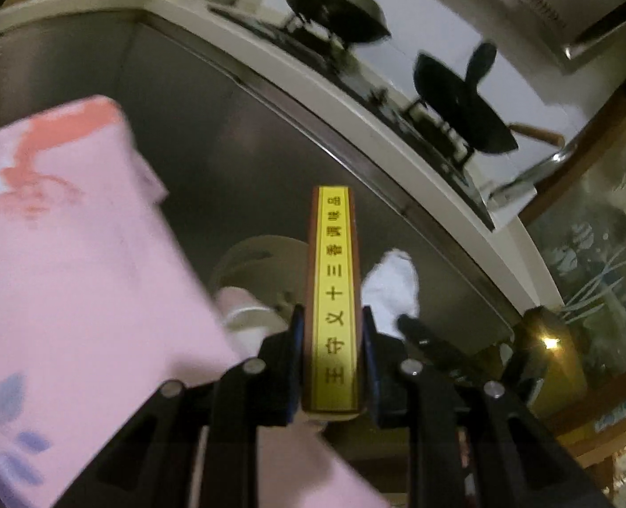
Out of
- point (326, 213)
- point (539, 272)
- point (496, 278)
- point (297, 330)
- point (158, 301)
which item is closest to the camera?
point (297, 330)

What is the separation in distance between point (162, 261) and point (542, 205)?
0.947m

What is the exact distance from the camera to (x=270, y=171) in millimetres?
467

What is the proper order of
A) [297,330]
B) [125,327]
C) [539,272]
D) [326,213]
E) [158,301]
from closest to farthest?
[297,330] < [326,213] < [125,327] < [158,301] < [539,272]

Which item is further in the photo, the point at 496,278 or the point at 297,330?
the point at 496,278

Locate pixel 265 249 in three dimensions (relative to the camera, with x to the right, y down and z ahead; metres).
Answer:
(-0.062, -0.006, 0.356)

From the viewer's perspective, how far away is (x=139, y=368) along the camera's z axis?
5.96 inches

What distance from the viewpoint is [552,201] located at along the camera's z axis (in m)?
0.592

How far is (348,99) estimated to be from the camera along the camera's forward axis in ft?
1.287

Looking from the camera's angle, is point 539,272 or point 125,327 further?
point 539,272

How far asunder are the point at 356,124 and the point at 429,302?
351 mm

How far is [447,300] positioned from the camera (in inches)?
18.71

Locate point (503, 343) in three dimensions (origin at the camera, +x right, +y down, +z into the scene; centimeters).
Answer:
(42.2, 20.3, 48.2)

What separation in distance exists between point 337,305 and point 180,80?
0.569 metres

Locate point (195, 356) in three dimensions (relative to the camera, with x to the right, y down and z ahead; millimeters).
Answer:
(-87, 75, 178)

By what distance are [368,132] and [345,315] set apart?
341mm

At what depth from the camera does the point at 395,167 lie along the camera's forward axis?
0.384 meters

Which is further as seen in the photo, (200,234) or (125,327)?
(200,234)

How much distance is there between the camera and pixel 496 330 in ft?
1.553

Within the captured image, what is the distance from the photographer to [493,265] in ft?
1.310

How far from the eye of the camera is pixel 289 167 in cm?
45.2

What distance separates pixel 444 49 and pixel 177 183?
0.871 m

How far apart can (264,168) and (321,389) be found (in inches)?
17.30
